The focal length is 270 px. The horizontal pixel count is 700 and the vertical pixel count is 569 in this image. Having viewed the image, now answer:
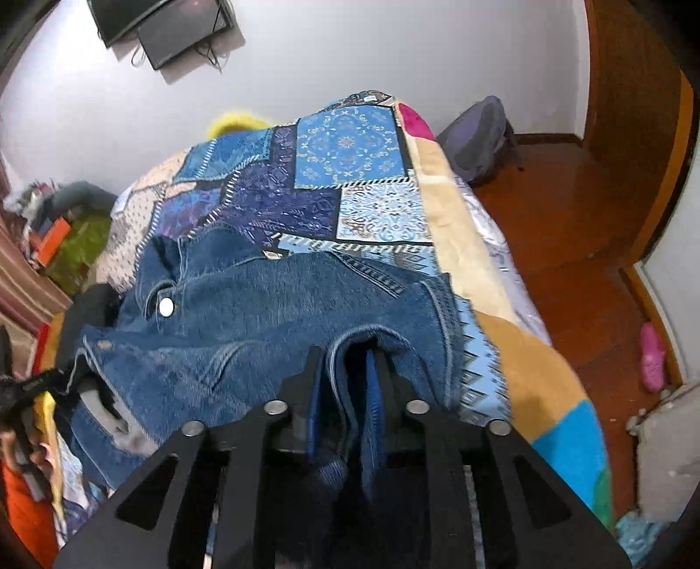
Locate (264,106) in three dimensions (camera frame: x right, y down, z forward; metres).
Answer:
(-0.349, -0.836, 0.988)

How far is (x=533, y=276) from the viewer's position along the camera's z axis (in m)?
0.749

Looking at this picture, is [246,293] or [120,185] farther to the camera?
[120,185]

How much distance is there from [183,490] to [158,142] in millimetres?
1518

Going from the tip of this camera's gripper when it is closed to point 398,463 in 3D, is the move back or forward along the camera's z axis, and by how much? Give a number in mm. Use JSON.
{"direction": "back", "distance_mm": 64}

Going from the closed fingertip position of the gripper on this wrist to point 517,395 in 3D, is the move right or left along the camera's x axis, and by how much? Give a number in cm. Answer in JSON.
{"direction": "right", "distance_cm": 11.9}

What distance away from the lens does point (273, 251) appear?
1.004 feet

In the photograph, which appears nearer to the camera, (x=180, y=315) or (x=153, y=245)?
(x=180, y=315)

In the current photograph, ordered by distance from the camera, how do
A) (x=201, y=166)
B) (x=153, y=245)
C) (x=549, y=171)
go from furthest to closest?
(x=549, y=171)
(x=201, y=166)
(x=153, y=245)

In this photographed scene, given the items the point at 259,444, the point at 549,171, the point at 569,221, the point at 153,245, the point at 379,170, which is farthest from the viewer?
the point at 549,171

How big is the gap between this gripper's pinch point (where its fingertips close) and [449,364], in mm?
56

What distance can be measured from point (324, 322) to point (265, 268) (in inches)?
3.14

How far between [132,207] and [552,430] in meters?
0.761

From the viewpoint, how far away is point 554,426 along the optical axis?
0.123m

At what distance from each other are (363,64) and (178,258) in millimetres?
1162

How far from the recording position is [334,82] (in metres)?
0.936

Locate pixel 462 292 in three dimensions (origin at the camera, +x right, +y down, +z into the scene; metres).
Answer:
(0.136, 0.003, 0.283)

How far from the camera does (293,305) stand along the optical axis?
187mm

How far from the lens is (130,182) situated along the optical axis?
109.6 centimetres

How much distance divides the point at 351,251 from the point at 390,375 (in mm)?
246

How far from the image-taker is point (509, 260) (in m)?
0.430

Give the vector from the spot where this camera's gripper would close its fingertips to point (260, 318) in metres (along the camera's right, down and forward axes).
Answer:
(-0.060, -0.016, 0.060)

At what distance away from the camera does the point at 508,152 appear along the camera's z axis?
0.998m

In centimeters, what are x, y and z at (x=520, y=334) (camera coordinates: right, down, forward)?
(14.9, 3.7, 18.8)

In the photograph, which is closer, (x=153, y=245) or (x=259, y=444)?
(x=259, y=444)

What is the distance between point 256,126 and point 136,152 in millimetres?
690

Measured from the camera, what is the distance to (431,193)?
39.9cm
